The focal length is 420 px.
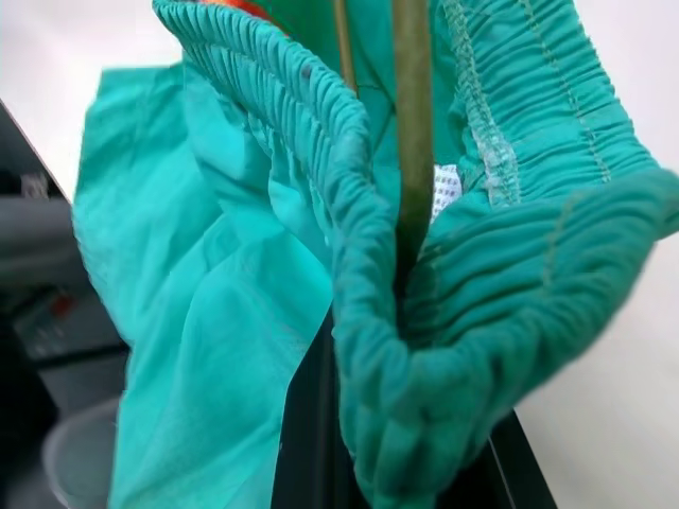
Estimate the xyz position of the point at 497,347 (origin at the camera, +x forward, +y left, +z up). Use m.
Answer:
(0.060, -0.023, -0.013)

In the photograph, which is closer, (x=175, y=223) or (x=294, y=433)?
(x=294, y=433)

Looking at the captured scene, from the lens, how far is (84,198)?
20.2 cm

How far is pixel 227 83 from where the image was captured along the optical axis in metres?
0.106

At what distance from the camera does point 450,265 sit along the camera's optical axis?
0.065 metres

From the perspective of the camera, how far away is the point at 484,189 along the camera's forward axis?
87mm

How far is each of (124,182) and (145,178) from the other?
1.4 centimetres

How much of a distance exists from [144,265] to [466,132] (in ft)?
0.431

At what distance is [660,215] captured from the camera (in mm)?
65

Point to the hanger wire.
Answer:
[413, 127]

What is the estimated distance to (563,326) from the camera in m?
0.063

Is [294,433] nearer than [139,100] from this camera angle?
Yes

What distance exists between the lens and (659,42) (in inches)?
8.96

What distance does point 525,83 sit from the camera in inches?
3.36

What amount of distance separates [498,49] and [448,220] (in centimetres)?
3.9

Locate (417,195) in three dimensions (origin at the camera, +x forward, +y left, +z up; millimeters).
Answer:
(65, -13, 9)

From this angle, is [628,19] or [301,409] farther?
[628,19]

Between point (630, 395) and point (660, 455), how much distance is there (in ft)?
0.090
